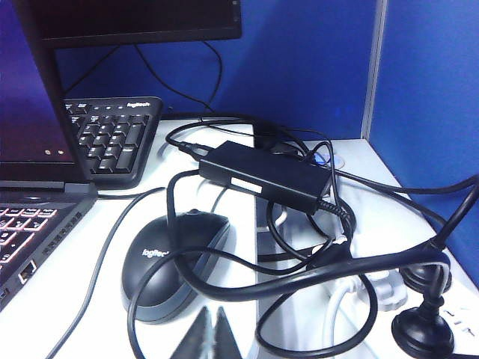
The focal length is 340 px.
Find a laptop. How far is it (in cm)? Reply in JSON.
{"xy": [47, 194], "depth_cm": 32.9}
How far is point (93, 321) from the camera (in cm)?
21.8
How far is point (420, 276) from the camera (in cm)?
26.1
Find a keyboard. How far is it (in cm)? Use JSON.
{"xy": [114, 129], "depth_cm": 41.1}
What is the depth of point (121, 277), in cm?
22.6
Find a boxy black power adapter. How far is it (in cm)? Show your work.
Pixel: (290, 182)
Edge pixels: (207, 154), (324, 193)
Apparent span = sqrt((324 - 207)**2 + (193 - 154)**2) = 123 px
True span ~ 12.9 cm
Depth = focal length * true span / apparent span = 340 * 12.9 / 123 = 35.7 cm
